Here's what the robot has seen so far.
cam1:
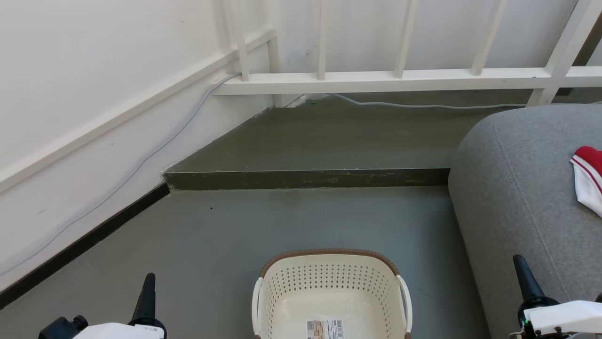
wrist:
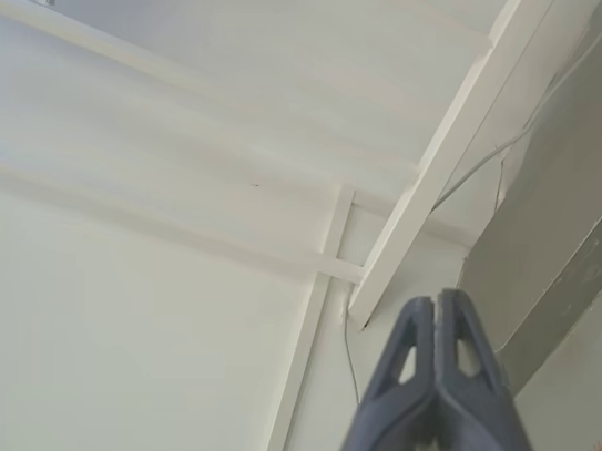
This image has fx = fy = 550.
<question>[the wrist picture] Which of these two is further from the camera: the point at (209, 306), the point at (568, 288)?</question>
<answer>The point at (209, 306)</answer>
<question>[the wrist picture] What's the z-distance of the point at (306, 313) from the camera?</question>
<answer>Around 915 millimeters</answer>
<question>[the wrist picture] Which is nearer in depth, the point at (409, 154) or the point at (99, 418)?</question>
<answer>The point at (99, 418)</answer>
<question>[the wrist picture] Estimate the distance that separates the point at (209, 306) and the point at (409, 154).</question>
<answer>Around 460 millimeters</answer>
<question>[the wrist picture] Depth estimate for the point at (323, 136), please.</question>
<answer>Around 934 millimeters</answer>
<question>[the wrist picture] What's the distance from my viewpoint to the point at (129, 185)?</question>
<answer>Around 904 millimeters</answer>
